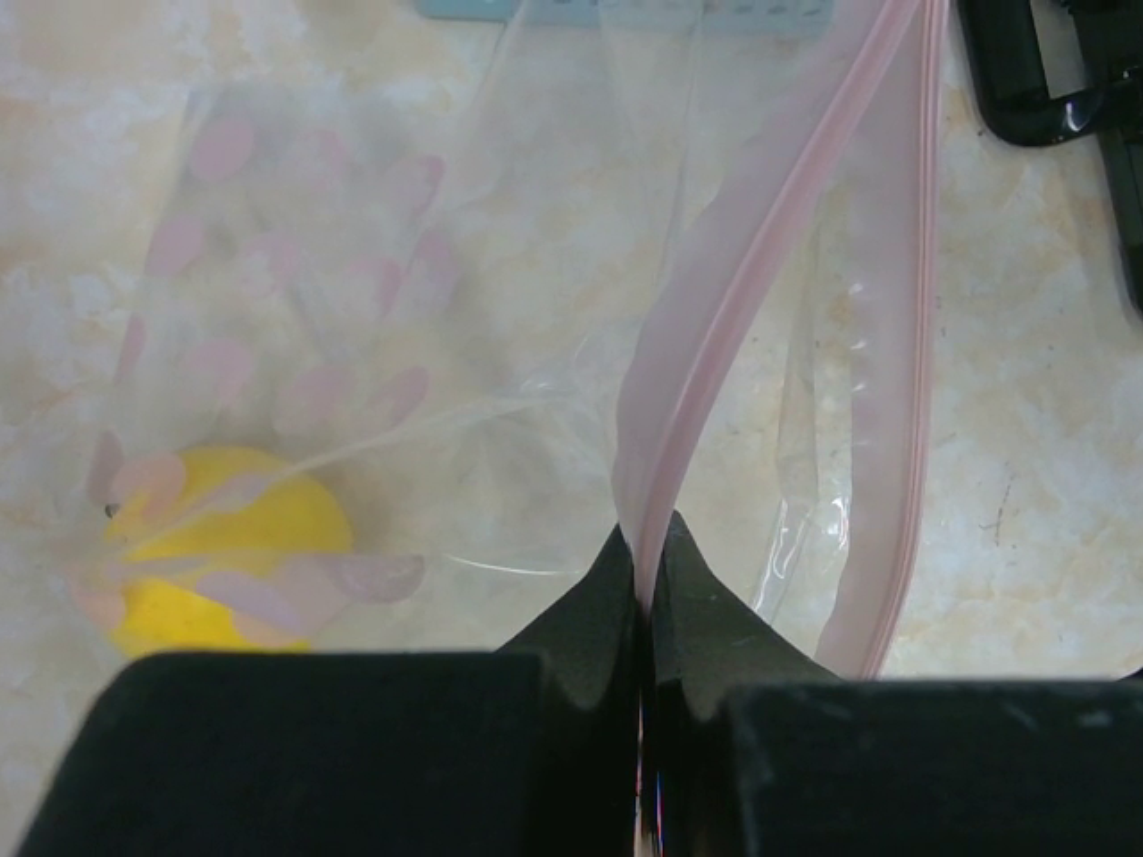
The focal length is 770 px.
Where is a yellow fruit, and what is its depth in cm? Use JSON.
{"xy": [290, 522], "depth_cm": 30.0}
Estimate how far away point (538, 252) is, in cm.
32.3
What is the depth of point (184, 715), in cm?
3.2
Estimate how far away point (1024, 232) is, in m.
0.36
